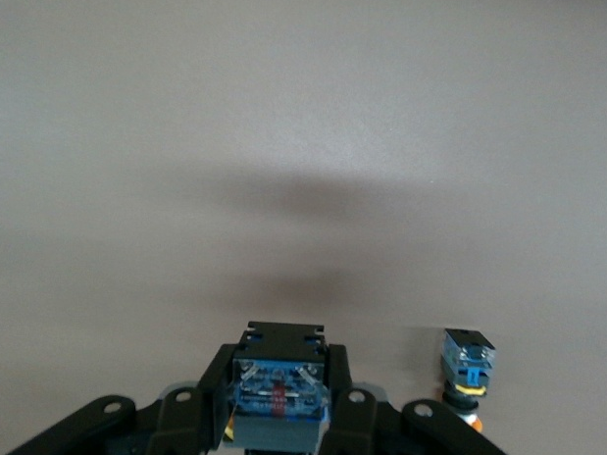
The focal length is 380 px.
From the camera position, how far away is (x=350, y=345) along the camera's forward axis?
0.332 metres

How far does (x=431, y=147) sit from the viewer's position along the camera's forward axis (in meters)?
0.302

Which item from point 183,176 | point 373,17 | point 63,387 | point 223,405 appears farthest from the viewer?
point 63,387

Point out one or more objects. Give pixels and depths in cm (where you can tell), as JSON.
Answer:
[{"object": "orange cap", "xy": [477, 425]}, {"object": "button", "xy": [278, 385], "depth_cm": 13.9}]

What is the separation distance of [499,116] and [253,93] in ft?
0.640

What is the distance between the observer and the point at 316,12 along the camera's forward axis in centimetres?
29.0

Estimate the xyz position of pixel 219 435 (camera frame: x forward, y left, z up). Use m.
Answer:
(0.127, 0.028, -0.070)

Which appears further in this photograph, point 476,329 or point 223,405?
point 476,329

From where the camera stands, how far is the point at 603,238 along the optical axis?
12.01 inches

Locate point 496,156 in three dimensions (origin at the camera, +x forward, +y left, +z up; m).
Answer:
(0.300, -0.154, 0.057)

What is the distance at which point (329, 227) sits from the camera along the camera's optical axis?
1.039 feet

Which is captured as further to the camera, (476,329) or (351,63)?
(476,329)

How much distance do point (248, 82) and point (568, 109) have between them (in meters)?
0.252

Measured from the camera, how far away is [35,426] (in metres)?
0.364

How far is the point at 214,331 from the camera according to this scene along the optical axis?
33.8 cm

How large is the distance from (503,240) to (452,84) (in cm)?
13.3

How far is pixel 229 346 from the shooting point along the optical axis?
0.154 meters

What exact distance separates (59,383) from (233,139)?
0.282 metres
